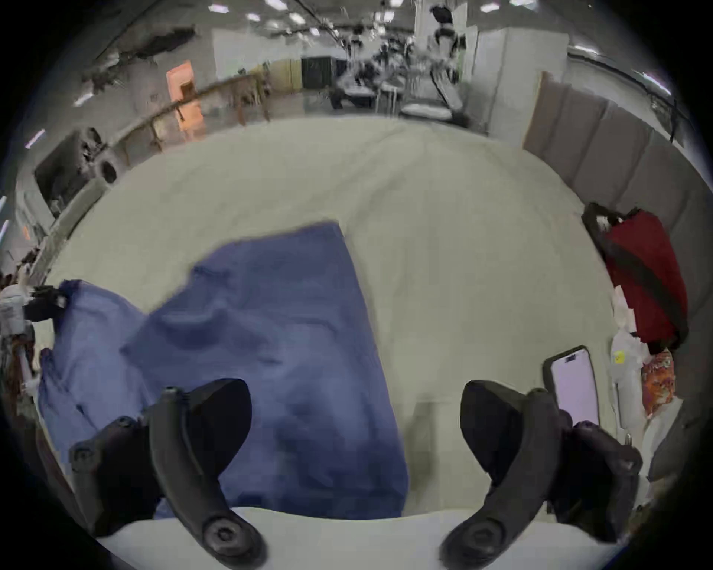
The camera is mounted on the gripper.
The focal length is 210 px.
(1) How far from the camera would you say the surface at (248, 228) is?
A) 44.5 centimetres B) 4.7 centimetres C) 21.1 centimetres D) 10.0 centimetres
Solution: C) 21.1 centimetres
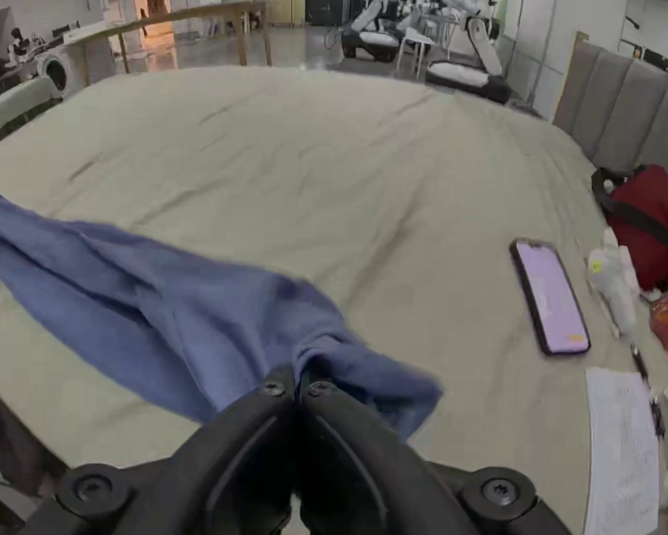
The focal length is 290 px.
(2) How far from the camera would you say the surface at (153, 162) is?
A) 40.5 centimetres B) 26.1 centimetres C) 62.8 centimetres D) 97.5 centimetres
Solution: A) 40.5 centimetres
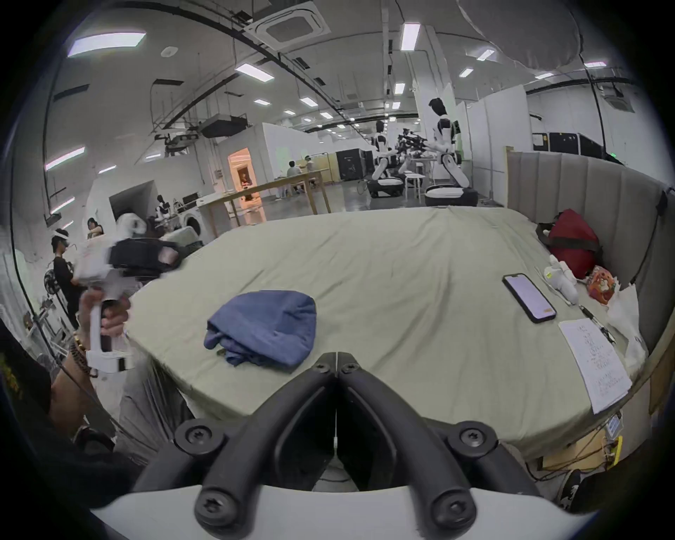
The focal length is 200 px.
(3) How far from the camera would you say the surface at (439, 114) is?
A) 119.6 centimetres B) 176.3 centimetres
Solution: B) 176.3 centimetres
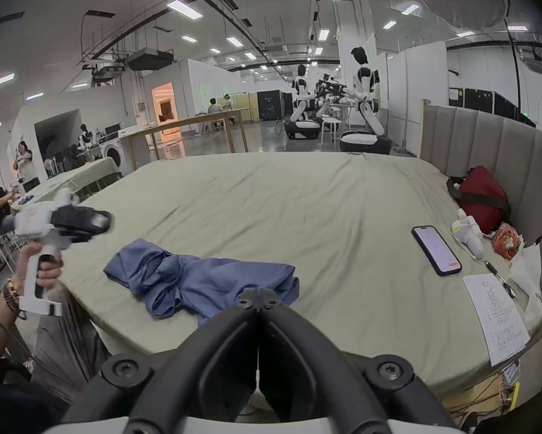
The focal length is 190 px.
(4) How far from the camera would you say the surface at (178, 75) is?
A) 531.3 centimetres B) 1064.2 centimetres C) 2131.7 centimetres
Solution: A) 531.3 centimetres
